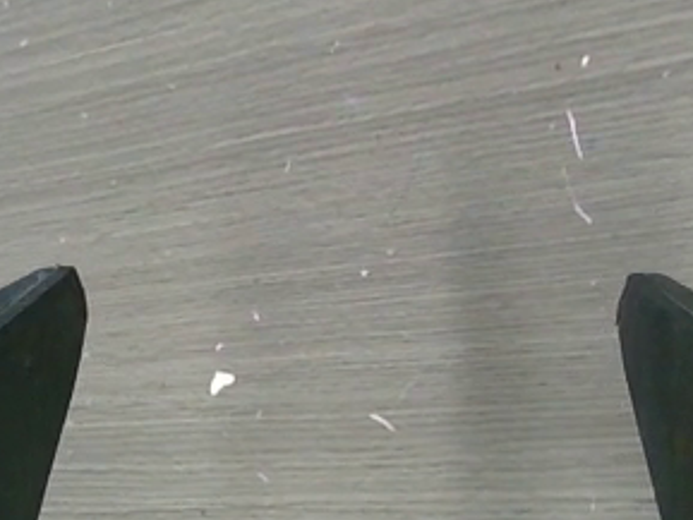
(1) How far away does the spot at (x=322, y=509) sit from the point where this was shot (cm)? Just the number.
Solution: 32.4
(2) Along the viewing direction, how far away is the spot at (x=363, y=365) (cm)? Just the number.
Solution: 32.5
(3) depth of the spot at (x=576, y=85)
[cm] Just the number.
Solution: 30.6
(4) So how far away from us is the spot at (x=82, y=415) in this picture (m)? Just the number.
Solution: 0.372
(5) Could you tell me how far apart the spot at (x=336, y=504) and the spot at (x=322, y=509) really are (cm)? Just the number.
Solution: 0.6
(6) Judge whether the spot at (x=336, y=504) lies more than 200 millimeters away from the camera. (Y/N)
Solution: Y
